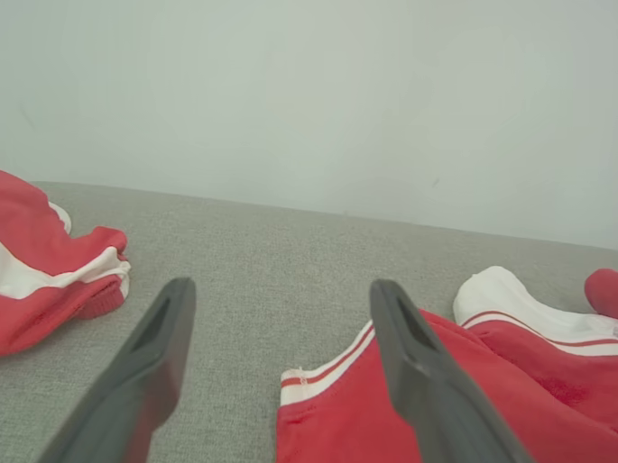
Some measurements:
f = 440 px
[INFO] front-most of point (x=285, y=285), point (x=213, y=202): point (x=285, y=285)
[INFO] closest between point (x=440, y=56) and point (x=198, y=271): point (x=198, y=271)
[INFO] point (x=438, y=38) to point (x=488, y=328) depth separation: 13.7 in
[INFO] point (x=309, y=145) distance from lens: 24.8 in
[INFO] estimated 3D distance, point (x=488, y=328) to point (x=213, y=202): 12.0 in
